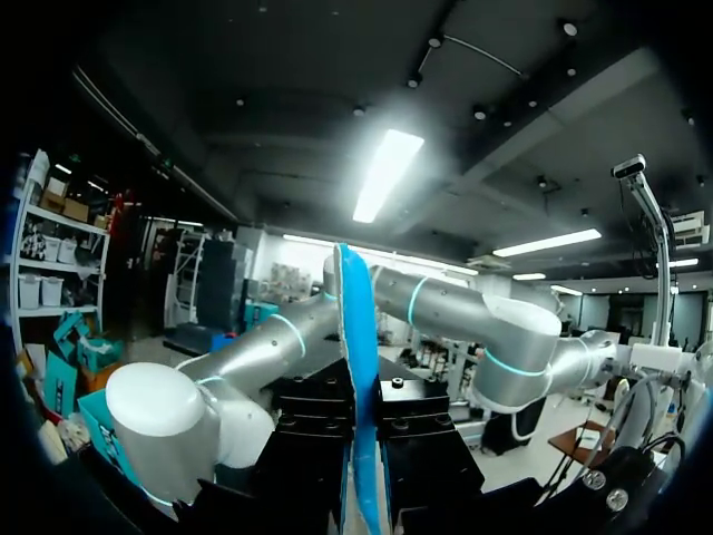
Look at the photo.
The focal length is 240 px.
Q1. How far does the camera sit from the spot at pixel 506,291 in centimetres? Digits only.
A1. 517

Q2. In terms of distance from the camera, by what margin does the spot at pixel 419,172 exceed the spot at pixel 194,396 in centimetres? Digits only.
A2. 262

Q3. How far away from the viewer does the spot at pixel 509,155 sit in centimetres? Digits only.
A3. 154

